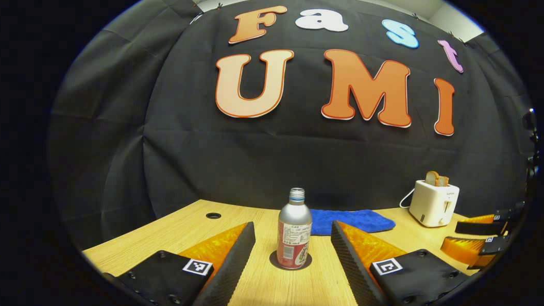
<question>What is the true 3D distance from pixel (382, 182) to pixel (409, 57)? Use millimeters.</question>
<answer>688 millimeters</answer>
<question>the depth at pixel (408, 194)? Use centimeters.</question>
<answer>51.0 centimeters</answer>
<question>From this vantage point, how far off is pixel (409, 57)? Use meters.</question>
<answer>0.431 meters</answer>
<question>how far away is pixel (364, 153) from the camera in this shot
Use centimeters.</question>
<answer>52.0 centimeters</answer>
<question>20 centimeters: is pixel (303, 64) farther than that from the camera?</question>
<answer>yes</answer>
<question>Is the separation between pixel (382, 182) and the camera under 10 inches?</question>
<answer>no</answer>
